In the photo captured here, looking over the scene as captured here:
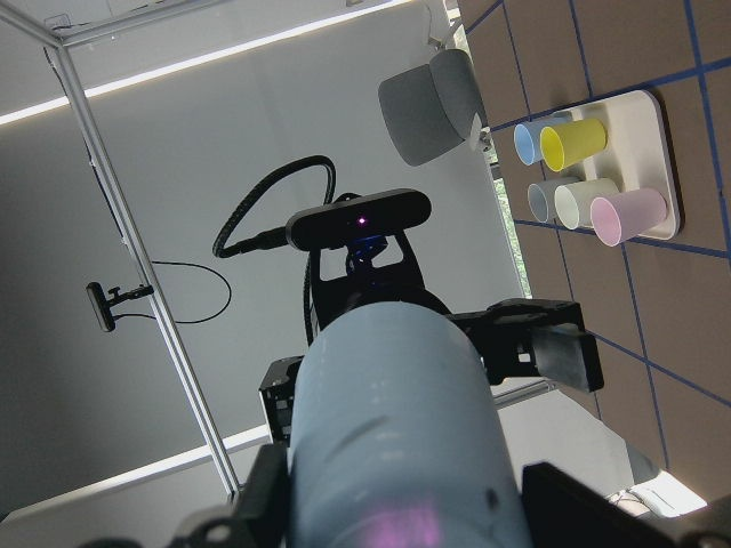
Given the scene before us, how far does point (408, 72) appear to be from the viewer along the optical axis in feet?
7.18

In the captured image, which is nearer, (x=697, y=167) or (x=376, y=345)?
(x=376, y=345)

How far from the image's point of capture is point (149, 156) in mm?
2333

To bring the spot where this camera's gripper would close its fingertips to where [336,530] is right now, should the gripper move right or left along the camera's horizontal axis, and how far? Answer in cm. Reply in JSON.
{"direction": "left", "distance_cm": 1.9}

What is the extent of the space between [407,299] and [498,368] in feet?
0.23

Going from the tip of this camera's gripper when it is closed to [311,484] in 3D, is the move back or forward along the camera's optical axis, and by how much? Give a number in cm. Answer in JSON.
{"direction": "back", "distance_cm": 3.4}

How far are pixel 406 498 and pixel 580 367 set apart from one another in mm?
119

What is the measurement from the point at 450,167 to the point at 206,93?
3.673 feet

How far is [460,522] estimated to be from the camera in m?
0.12

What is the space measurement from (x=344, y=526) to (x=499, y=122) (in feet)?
4.16

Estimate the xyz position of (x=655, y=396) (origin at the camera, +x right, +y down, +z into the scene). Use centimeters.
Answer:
(53.3, 22.8, 98.4)

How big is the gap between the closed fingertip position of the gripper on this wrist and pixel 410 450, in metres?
0.04

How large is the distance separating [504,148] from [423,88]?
1.00 m

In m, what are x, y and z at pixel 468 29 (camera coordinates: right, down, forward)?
(0.240, -0.583, 1.262)

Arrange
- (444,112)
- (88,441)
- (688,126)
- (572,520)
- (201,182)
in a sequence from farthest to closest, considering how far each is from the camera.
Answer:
(88,441) → (201,182) → (444,112) → (688,126) → (572,520)

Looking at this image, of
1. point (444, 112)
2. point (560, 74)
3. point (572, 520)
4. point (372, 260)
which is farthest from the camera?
point (444, 112)

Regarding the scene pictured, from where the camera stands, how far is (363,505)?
0.382 feet

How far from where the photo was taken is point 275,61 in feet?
7.52

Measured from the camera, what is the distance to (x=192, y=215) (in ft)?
7.85

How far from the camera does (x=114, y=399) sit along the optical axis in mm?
2494

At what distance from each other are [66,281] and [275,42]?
140.2 centimetres

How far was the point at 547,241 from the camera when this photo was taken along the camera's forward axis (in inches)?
48.02

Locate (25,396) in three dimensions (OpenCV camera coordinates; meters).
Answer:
(-1.596, 0.573, 2.467)

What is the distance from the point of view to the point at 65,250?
2.34 metres

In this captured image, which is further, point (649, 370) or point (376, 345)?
point (649, 370)

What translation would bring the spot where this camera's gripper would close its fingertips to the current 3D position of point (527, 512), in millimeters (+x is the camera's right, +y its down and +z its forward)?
(31, 6, -18)

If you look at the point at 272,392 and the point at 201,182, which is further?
the point at 201,182
